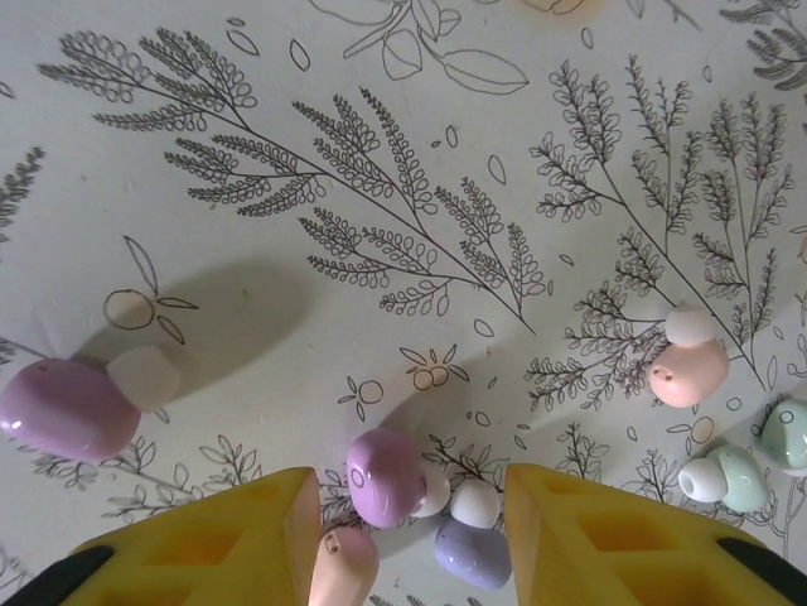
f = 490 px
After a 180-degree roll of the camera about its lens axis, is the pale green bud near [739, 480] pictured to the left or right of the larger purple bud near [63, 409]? left
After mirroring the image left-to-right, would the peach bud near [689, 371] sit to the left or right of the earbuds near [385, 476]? left
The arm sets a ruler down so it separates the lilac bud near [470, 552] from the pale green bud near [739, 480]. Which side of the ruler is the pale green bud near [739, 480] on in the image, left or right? right
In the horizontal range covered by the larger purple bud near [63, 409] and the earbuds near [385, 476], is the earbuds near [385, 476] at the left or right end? right
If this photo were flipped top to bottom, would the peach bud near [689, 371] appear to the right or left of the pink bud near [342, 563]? right
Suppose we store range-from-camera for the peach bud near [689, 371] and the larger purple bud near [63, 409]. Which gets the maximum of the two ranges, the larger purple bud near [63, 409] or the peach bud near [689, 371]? the peach bud
